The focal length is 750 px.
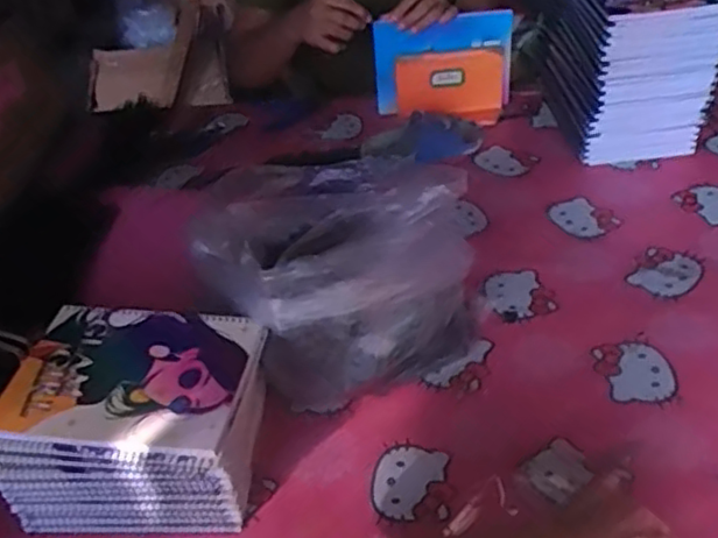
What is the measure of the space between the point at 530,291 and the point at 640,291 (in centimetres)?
12.2

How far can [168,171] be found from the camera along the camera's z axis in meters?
1.12

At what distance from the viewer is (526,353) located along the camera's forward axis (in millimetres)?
793

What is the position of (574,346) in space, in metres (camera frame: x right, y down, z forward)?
(0.227, 0.082, 0.794)

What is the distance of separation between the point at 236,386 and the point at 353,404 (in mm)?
168

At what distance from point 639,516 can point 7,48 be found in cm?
87.6

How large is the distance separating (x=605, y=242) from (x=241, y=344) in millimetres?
493

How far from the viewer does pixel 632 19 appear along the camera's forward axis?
0.94 metres

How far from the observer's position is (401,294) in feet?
2.37

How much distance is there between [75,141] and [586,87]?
29.02 inches

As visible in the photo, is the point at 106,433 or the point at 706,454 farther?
the point at 706,454

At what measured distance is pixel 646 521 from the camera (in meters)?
0.52

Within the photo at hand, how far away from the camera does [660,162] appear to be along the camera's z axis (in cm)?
105.3

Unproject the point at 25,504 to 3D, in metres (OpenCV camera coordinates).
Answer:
(-0.287, 0.203, 0.643)

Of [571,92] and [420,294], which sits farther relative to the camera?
[571,92]

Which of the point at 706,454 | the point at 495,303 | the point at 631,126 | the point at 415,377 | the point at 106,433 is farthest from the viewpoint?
the point at 631,126

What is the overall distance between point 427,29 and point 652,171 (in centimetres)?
38.6

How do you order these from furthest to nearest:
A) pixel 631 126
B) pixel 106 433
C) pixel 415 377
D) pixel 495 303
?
pixel 631 126
pixel 495 303
pixel 415 377
pixel 106 433

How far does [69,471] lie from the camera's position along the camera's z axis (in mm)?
609

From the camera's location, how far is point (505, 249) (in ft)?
3.02

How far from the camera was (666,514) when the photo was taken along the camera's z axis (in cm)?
64.2

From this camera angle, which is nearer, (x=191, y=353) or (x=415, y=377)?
(x=191, y=353)

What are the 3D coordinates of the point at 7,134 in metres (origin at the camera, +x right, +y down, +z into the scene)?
(-0.463, -0.178, 0.982)
